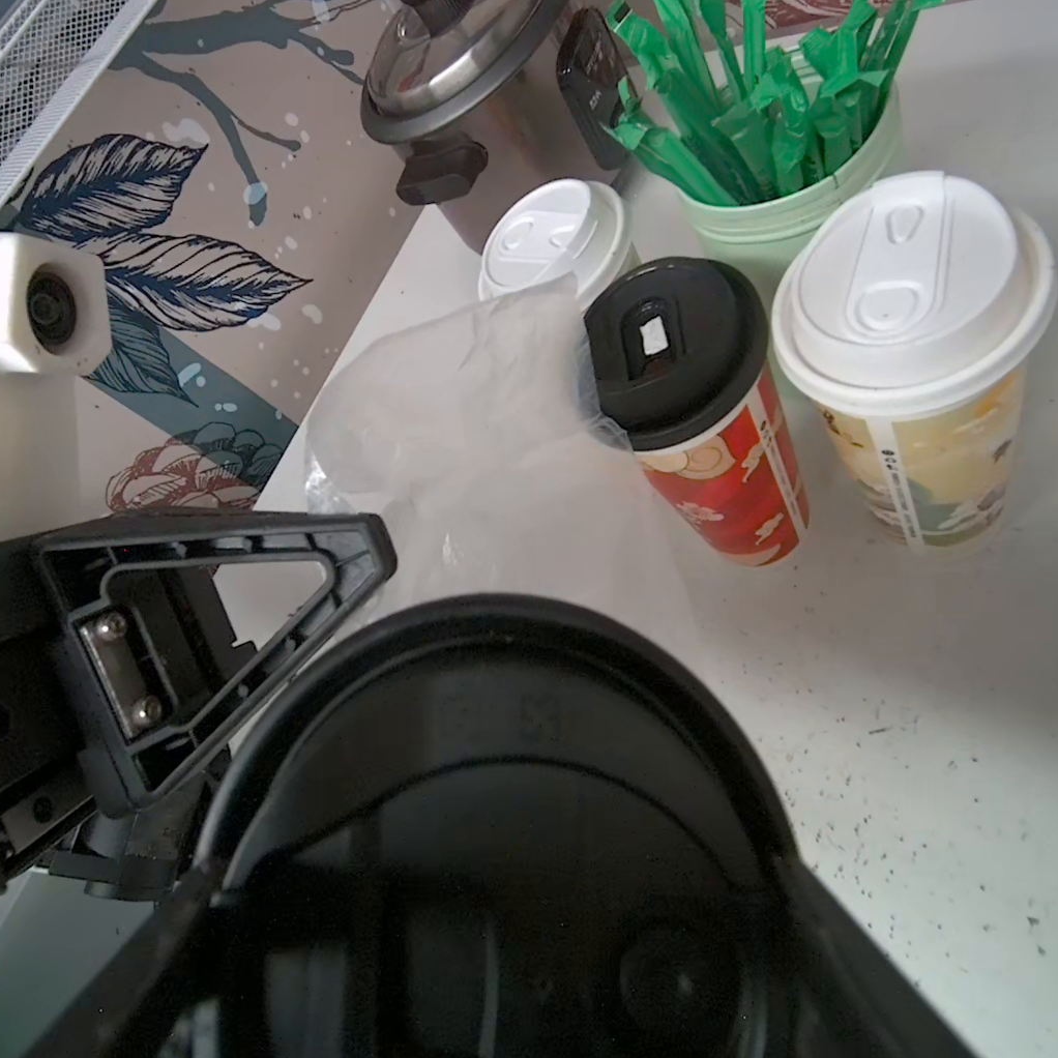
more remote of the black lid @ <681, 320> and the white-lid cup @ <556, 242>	the white-lid cup
